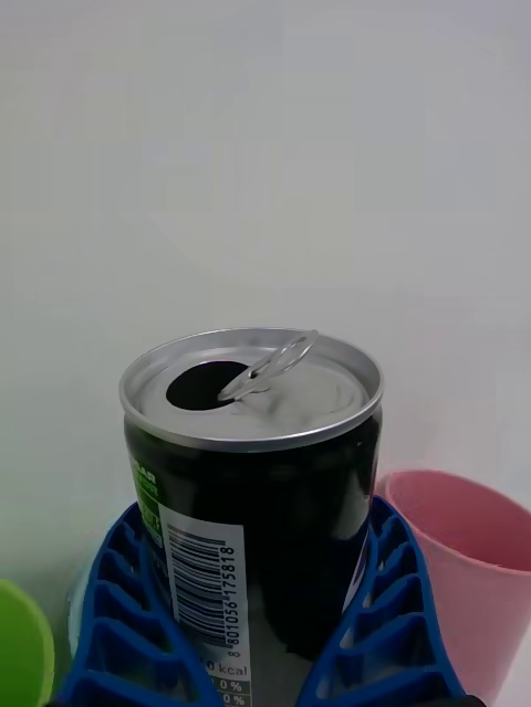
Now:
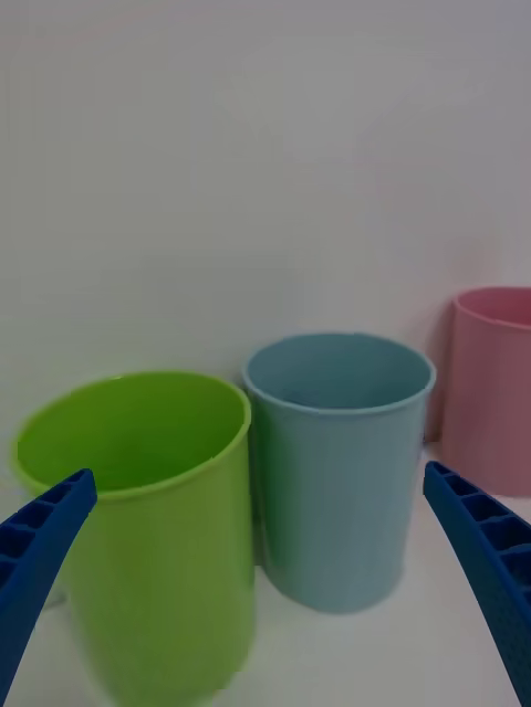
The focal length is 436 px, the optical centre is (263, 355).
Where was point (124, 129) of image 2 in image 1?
out of view
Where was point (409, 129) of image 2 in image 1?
[368, 296]
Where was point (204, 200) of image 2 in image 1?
[81, 343]
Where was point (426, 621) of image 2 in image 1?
out of view
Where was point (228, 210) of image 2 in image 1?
[116, 359]
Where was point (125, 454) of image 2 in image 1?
out of view
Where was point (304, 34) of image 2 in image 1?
[262, 170]
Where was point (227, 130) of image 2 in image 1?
[134, 262]
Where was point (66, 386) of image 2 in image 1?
out of view
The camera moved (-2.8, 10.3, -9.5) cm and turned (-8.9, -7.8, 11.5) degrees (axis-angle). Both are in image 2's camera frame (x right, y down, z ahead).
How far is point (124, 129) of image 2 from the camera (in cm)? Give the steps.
Same point in image 1: out of view, so can't triangulate
Estimated depth ≈ 33.3 cm
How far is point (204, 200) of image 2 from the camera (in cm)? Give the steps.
Same point in image 1: (81, 343)
Lens distortion: small
With the camera's turn undone = (81, 343) rotated by (8.9, 7.8, -11.5) degrees = (140, 307)
Disparity in y = 307 - 200 = 107 px
Pixels from centre = 307 - 355 = -48 px
Depth = (focal length × move down - pixels from centre × move ahead) / disparity = (436 × 10.3 - (-48) × (-9.5)) / 107 = (4490.8 - 456) / 107 = 4034.8 / 107 = 37.7 cm
